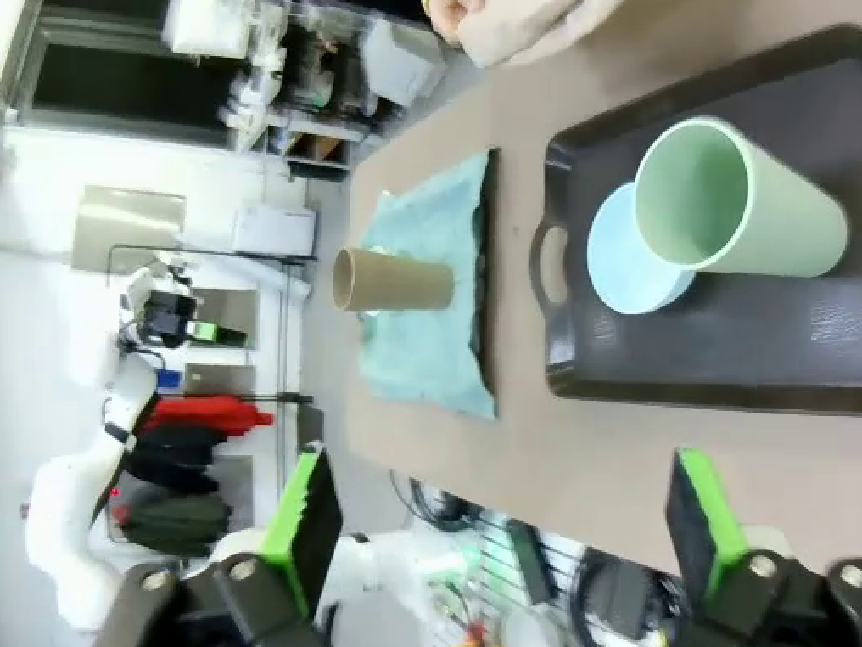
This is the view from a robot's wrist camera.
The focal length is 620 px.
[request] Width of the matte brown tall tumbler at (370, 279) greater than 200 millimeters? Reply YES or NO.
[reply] NO
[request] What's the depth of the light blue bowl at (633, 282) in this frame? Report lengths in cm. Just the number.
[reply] 51.8
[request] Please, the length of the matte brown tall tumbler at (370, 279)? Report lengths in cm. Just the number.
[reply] 16.5
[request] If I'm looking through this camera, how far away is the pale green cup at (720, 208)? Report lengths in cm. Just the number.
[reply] 39.8
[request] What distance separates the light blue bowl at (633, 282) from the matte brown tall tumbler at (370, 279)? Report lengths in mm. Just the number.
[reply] 386
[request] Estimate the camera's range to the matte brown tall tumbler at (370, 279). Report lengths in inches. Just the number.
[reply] 30.9
